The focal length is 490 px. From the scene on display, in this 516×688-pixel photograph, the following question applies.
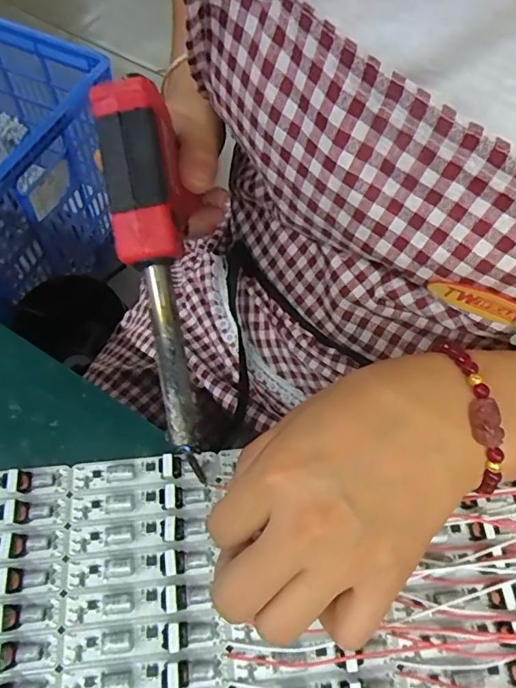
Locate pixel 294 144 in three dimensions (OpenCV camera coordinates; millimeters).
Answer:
(15, -81, 202)

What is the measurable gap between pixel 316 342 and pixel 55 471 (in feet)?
0.580

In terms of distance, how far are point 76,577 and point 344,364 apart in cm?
19.6

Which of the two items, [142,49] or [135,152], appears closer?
[135,152]

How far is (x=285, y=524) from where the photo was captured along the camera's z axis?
180 millimetres

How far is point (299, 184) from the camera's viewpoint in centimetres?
21.4

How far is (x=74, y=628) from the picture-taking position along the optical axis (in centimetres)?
22.6

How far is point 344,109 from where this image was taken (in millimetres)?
178

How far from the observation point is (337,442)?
0.611 ft

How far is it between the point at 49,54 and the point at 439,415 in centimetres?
104.6

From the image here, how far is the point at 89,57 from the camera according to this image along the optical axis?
0.858m

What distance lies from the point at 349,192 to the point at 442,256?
4.5cm

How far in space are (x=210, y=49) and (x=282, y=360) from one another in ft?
0.647

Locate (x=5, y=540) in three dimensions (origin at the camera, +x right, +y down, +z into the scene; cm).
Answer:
(-11.7, 9.1, 22.9)

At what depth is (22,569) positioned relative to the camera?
0.234m

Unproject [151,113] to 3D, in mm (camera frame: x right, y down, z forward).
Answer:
(-47, -102, 219)

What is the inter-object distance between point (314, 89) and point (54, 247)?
863 mm

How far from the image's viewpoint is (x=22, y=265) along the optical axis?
87.4 cm

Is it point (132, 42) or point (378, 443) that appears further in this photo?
point (132, 42)

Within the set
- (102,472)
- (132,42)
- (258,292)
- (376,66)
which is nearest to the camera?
(376,66)

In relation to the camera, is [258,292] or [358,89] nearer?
[358,89]

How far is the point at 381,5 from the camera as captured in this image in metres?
0.179

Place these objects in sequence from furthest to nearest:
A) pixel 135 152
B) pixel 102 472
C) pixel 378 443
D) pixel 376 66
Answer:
pixel 102 472, pixel 135 152, pixel 378 443, pixel 376 66
